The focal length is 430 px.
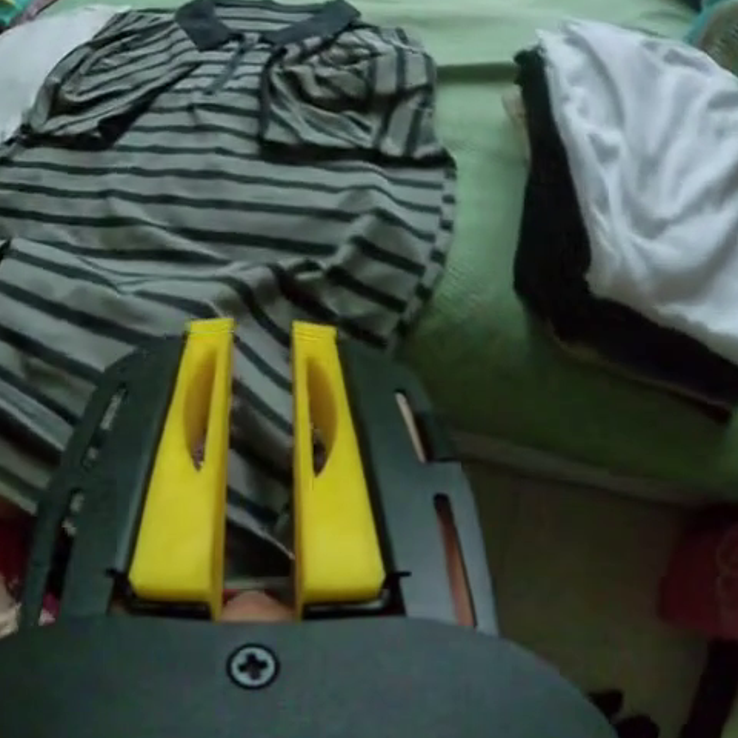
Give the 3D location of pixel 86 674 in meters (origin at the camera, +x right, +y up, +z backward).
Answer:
(-0.033, -0.040, -0.038)

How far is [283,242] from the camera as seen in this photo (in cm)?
36.5

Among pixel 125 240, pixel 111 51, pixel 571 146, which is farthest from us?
pixel 111 51

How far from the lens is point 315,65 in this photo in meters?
0.455

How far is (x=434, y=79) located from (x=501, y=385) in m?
0.367

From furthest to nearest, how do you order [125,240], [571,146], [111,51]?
[111,51] → [125,240] → [571,146]

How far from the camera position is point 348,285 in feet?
1.168

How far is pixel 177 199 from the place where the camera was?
374 mm

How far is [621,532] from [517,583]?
0.913 feet

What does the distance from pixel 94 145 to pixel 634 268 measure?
547 mm

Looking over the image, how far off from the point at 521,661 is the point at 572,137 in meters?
0.322

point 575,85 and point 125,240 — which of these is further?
point 125,240

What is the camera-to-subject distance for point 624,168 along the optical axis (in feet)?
0.843

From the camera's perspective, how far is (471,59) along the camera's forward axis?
486 millimetres

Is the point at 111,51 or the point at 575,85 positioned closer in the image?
the point at 575,85

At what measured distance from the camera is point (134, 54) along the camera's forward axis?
0.443 meters

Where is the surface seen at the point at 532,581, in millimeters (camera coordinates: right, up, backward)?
(339, -414, -784)

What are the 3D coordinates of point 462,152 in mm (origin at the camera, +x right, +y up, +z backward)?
(110, 231, -438)

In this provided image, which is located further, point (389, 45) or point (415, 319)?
point (389, 45)

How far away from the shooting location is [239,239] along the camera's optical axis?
0.366 metres

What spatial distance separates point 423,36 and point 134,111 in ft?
1.417

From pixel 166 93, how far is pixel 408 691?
0.597 meters

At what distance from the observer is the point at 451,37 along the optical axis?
53.7cm
